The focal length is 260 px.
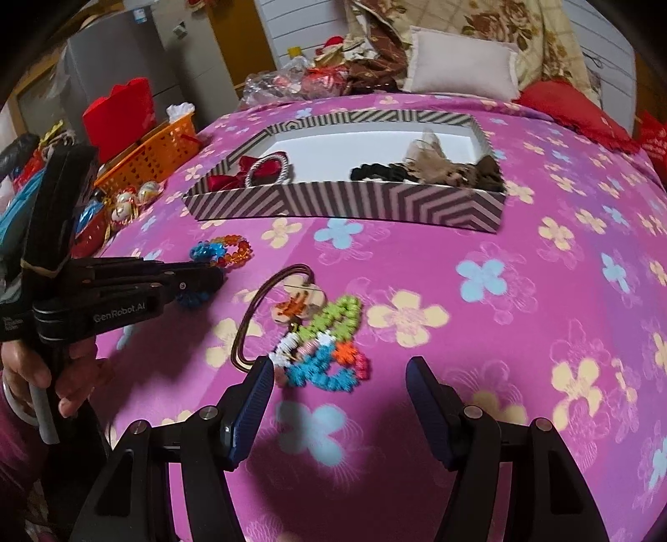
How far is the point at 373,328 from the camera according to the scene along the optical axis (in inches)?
5.72

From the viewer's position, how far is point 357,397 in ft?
0.405

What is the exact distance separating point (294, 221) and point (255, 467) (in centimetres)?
19.5

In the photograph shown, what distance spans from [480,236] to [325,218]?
130mm

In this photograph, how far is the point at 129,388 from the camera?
15.2 centimetres

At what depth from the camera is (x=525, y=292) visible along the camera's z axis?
13.4cm

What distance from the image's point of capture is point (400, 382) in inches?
4.85

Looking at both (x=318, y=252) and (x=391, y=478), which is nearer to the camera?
(x=391, y=478)

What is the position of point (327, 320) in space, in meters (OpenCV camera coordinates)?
(-0.005, 0.014, 0.148)

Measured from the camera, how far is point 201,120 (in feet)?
4.292

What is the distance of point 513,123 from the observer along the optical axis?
12.62 inches

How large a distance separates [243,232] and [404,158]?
0.196m

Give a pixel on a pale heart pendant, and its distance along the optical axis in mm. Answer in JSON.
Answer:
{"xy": [296, 304], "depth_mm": 160}

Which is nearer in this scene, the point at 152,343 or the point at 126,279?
the point at 126,279

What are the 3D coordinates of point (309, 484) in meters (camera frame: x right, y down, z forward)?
(-0.013, 0.091, 0.100)

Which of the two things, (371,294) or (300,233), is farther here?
(300,233)

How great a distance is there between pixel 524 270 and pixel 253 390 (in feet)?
0.588

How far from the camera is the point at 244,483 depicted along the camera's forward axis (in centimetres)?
10.3
